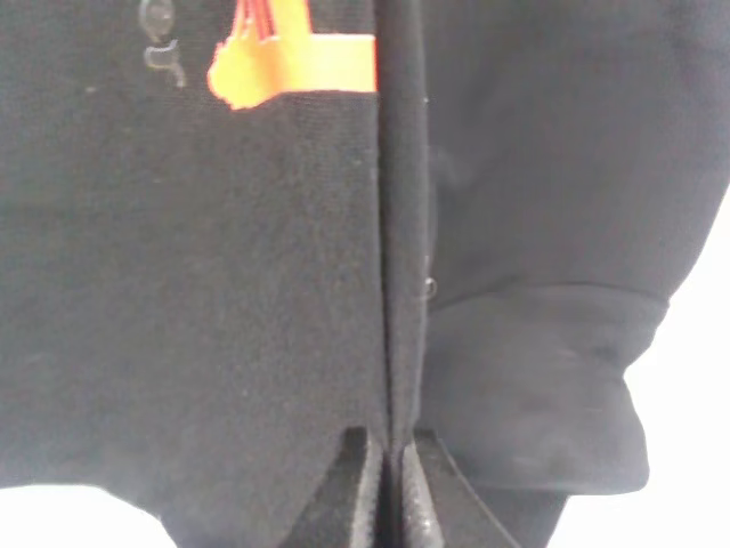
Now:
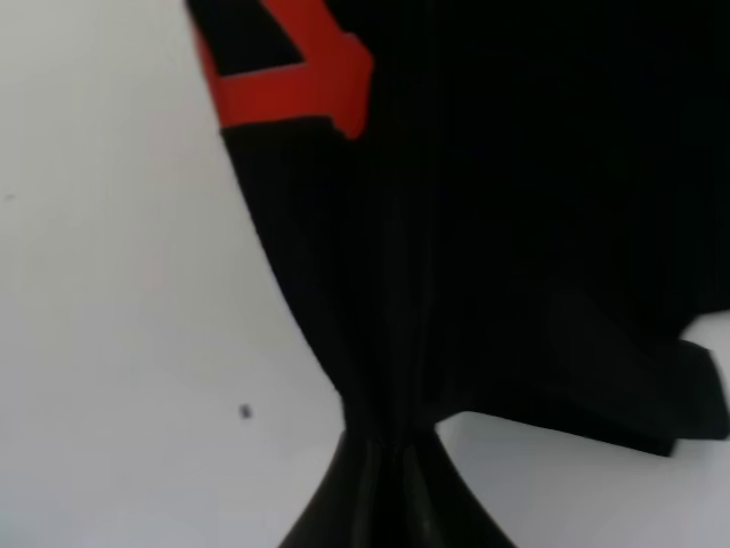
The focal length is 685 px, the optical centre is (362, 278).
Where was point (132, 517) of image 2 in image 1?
out of view
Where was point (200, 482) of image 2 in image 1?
out of view
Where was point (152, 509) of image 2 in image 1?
out of view
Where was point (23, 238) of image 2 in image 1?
out of view
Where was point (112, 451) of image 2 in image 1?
out of view
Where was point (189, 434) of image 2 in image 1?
out of view
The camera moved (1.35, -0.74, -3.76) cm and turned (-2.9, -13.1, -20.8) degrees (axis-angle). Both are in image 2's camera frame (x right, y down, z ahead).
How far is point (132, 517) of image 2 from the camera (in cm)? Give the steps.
In image 1: out of view, so can't triangulate
Estimated depth: about 31.2 cm
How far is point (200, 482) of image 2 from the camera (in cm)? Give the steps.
In image 1: out of view, so can't triangulate
Estimated depth: about 30.6 cm
